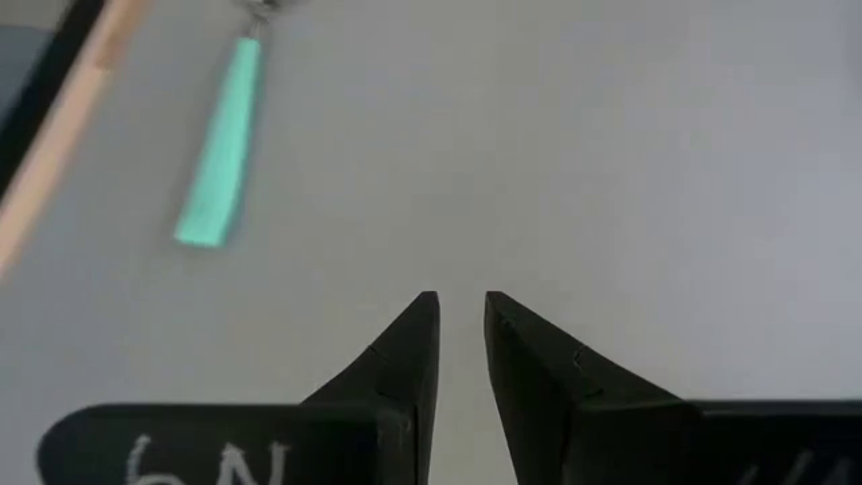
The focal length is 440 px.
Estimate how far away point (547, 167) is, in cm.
21.4
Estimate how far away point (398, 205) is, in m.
0.207
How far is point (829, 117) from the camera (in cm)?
22.5
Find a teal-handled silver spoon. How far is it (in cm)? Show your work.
Position in the image: (205, 222)
Opposite edges: (211, 116), (252, 128)
Span in pixels = sqrt((252 - 211)**2 + (128 - 116)**2) = 43 px
Real span ~ 2.0 cm
Depth = focal length * real span / span in pixels = 440 * 2.0 / 43 = 20.5 cm
